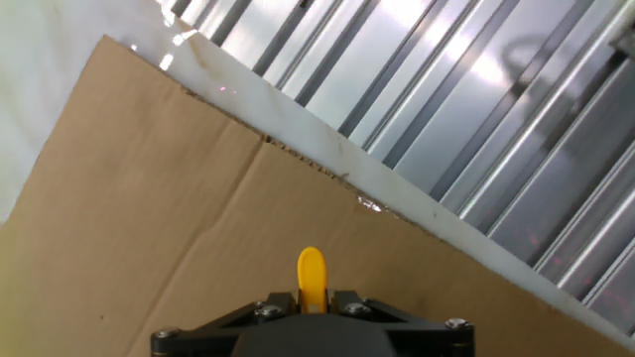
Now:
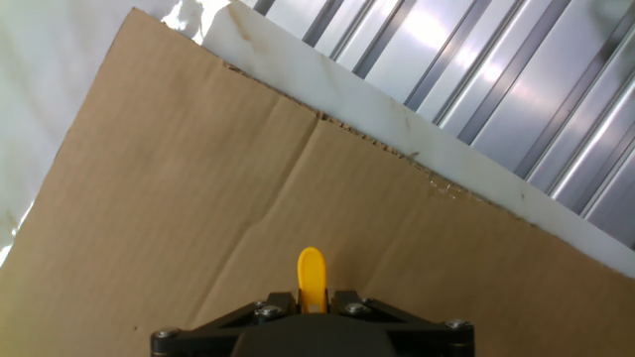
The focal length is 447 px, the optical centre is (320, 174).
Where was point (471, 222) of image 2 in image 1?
[390, 236]
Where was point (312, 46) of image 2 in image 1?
[260, 76]
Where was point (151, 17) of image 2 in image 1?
[120, 44]
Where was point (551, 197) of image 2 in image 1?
[459, 217]
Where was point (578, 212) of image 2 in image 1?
[484, 231]
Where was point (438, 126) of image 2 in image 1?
[366, 152]
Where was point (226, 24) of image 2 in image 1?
[187, 53]
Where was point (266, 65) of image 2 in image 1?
[220, 91]
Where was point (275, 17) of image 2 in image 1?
[228, 48]
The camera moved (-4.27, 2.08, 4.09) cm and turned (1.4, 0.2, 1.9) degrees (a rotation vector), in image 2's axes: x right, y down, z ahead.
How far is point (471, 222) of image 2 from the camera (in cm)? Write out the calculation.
Match in image 1: (390, 236)
Lens distortion: small
Corrected for the turn = (390, 236) rotated by (-1.4, -0.2, -1.9) degrees = (391, 245)
Disparity in x = 391 - 471 = -80 px
Pixels from centre = 391 - 320 = 71 px
Depth = (focal length · move right - pixels from centre · move ahead) / disparity = (447 · (-4.27) - 71 · 4.09) / (-80) = (-1908.69 - 290.39) / (-80) = -2199.08 / (-80) = 27.5 cm
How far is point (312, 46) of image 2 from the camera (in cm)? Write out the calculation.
Match in image 1: (260, 76)
Lens distortion: small
Corrected for the turn = (260, 76) rotated by (-1.4, -0.2, -1.9) degrees = (256, 89)
Disparity in x = 256 - 312 = -56 px
Pixels from centre = 256 - 320 = -64 px
Depth = (focal length · move right - pixels from centre · move ahead) / disparity = (447 · (-4.27) - (-64) · 4.09) / (-56) = (-1908.69 - (-261.76)) / (-56) = -1646.93 / (-56) = 29.4 cm
